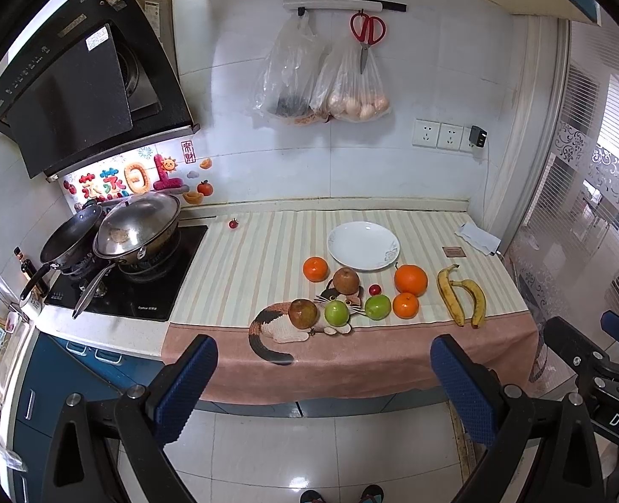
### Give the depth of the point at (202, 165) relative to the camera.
31.7 inches.

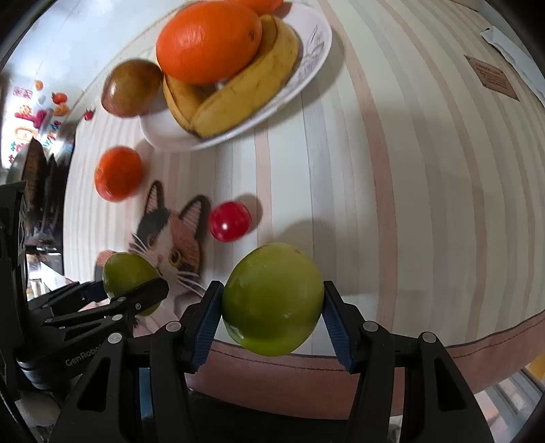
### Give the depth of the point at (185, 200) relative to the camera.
7.0 inches.

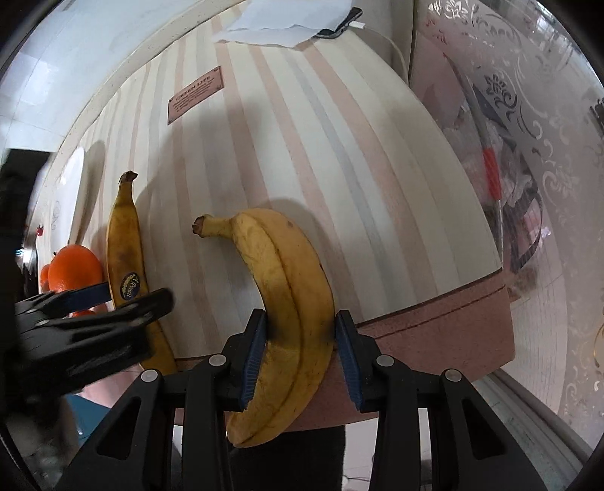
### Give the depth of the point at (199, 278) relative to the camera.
5.8 inches.

